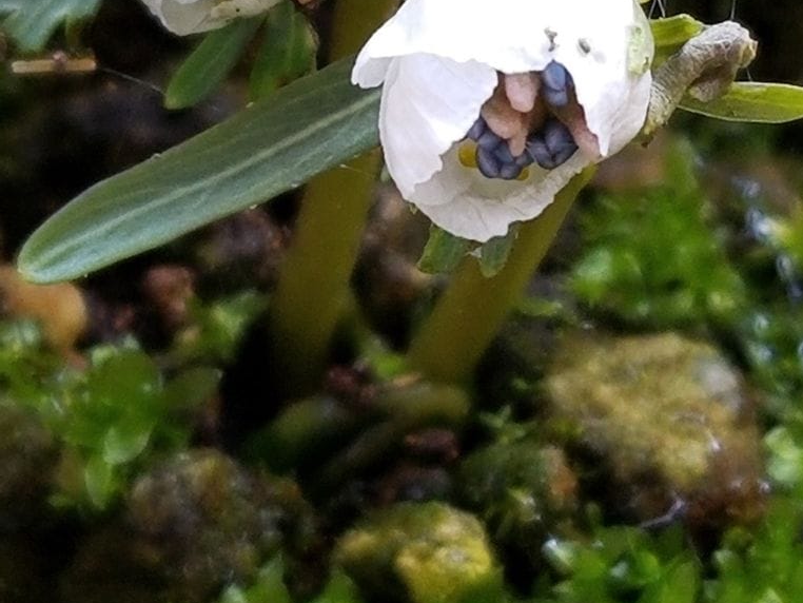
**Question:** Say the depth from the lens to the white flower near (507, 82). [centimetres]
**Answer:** 7.2 centimeters

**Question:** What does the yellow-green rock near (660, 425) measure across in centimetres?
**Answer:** 0.9 centimeters

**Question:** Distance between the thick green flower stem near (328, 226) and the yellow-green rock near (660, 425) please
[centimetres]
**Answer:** 1.9 centimeters

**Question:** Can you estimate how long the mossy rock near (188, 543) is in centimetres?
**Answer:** 1.2 centimeters

